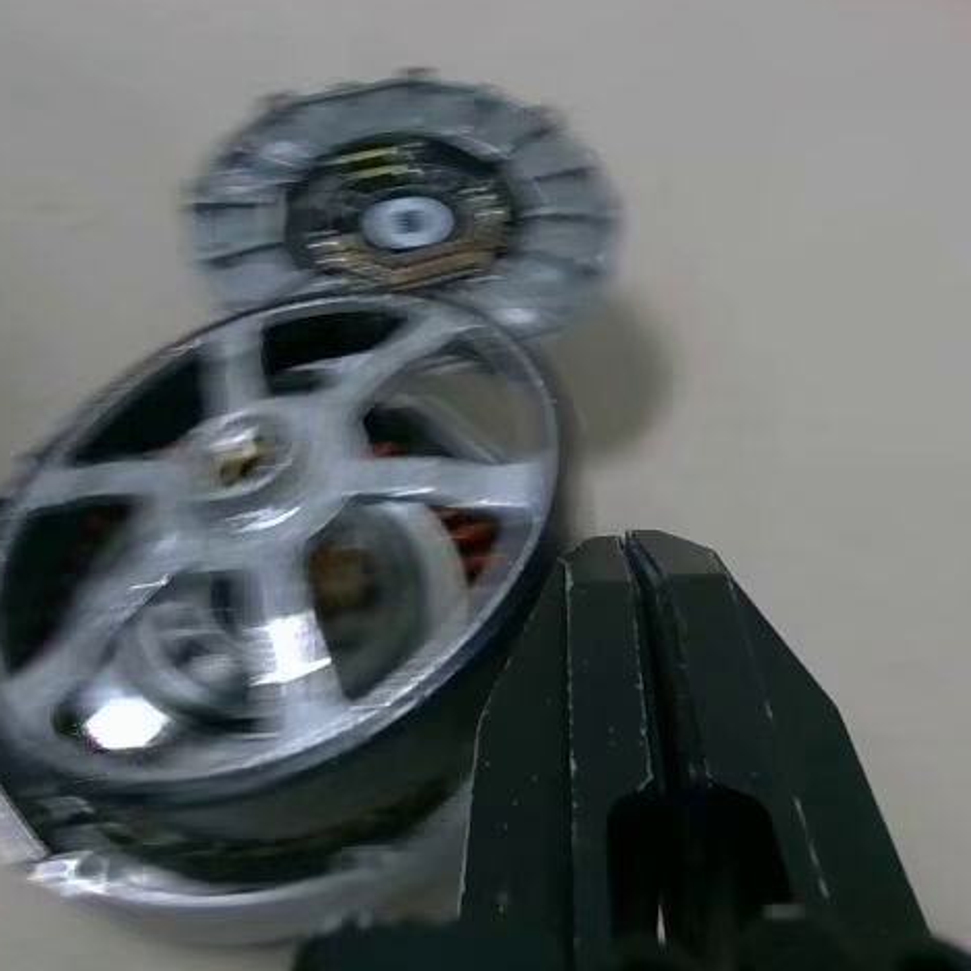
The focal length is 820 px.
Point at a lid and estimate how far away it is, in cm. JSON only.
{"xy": [408, 183], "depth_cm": 18.9}
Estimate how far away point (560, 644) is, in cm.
7.1
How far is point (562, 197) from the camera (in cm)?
19.0
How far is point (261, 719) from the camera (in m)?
0.102
